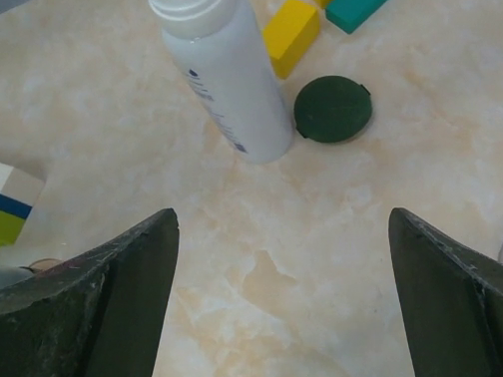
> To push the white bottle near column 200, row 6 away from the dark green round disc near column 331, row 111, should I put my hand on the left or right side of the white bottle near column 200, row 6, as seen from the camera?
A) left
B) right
B)
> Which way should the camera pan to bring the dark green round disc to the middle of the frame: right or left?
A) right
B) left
A)
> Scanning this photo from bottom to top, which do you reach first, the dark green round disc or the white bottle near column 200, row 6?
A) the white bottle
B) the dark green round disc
B)
